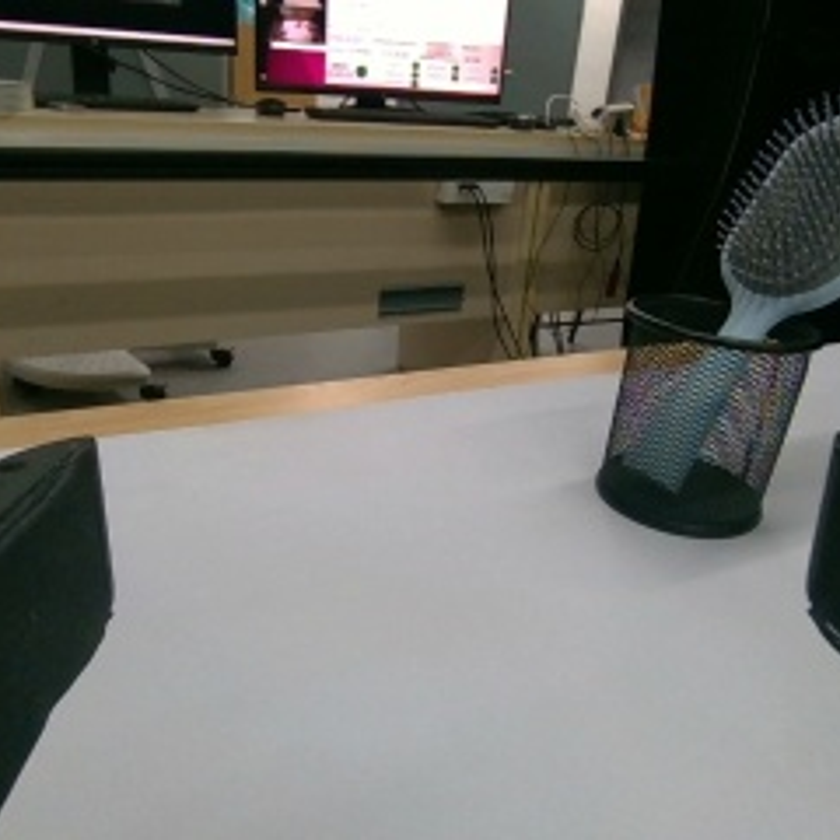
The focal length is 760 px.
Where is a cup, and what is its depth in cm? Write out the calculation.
Pixel: (705, 393)
Opposite edges: (619, 399), (783, 437)
Span in the image = sqrt((783 - 619)^2 + (437 - 399)^2) = 168 px
True span: about 7.6 cm
Distance from the camera = focal length * true span / span in the image = 760 * 7.6 / 168 = 34.4 cm
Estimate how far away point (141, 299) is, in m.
1.434
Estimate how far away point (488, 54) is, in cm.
179.8
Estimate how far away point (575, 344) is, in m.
1.825
